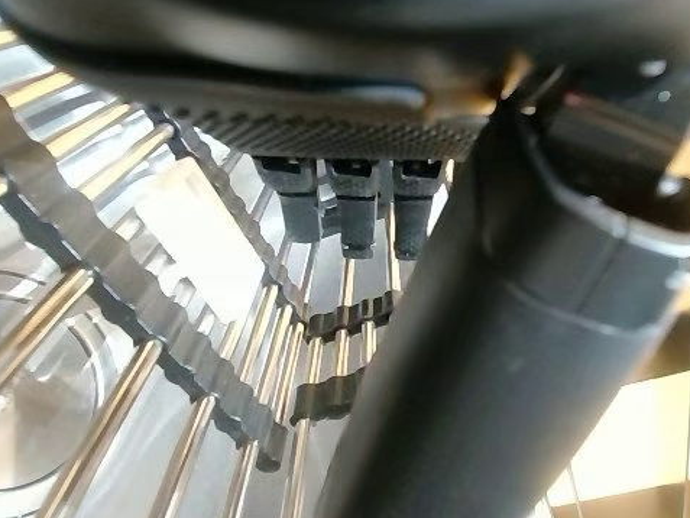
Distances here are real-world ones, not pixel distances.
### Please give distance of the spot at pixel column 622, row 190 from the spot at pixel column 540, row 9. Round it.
2 cm

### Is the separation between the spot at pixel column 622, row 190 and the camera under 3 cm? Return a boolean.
False

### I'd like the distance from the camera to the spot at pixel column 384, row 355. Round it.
6 cm

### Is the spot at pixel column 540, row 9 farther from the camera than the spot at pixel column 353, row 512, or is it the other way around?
The spot at pixel column 353, row 512

